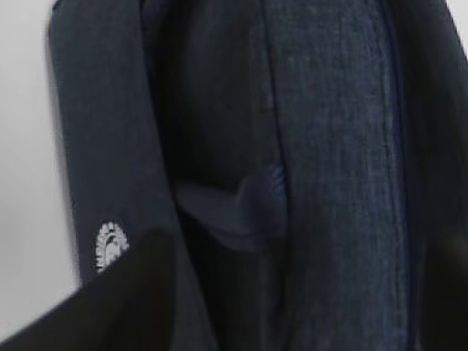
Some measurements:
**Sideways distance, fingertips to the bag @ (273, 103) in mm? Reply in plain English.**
Measured sideways from the fingers, the position of the bag @ (273, 103) is 7 millimeters left.

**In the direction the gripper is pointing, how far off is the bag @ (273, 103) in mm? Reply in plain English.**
The remaining forward travel before the fingers are even with the bag @ (273, 103) is 45 millimeters.

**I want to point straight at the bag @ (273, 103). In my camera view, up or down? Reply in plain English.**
In my own camera frame, to point at the bag @ (273, 103) I have to go up.

